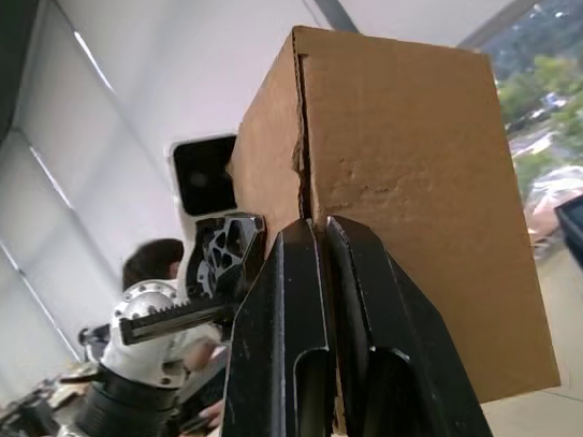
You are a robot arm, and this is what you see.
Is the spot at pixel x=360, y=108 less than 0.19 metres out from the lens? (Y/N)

Y

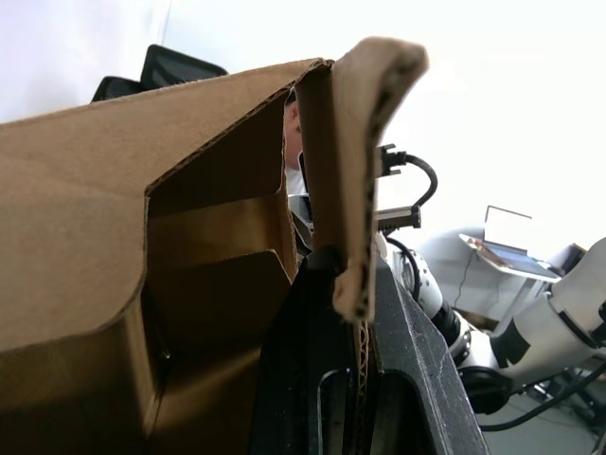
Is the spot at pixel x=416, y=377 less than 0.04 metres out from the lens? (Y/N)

N

